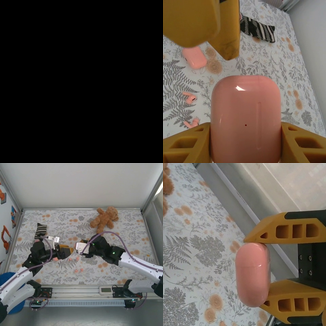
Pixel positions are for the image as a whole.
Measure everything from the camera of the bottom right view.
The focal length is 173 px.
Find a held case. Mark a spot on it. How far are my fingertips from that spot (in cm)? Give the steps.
Where the fingertips would meet: pixel (241, 312), depth ≈ 9.3 cm
Held case: pixel (252, 274), depth ≈ 10.6 cm
Ahead = object depth - fingertip depth = 10.6 - 9.3 = 1.3 cm
Right of the fingertips ≈ 0.7 cm
Down from the fingertips ≈ -1.9 cm
Total distance = √(ahead² + right² + down²) = √(1.3² + 0.7² + (-1.9)²) = 2.4 cm
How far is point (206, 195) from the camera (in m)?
0.72
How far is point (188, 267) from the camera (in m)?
0.41
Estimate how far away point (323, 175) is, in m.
0.70
